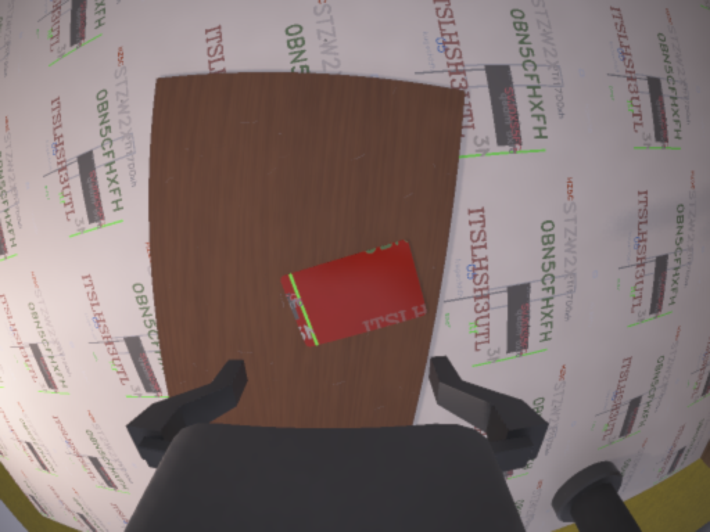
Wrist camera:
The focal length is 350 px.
Query: What's the range from the camera to the card @ column 355, row 294?
(1) 230 mm
(2) 372 mm
(3) 142 mm
Result: (1)
Query: Estimate the camera's range to the spot at pixel column 332, row 240.
(1) 221 mm
(2) 370 mm
Result: (1)
Query: Determine whether the spot at pixel column 52, row 426 is positioned at a distance of less than 100 mm from the camera.
(1) No
(2) Yes
Result: (1)
Query: Along the viewing direction, how far away is the spot at pixel column 384, row 105?
(1) 364 mm
(2) 199 mm
Result: (2)
Query: Give the depth of the spot at pixel column 53, row 171 relative to the camera.
(1) 448 mm
(2) 96 mm
(3) 45 mm
(4) 208 mm
Result: (4)
Query: In the actual world, the spot at pixel column 395, row 154 is how far from the card @ column 355, row 294?
(1) 43 mm
(2) 92 mm
Result: (2)
Query: What's the depth to the spot at pixel column 395, row 154?
(1) 62 mm
(2) 114 mm
(3) 377 mm
(4) 207 mm
Result: (4)
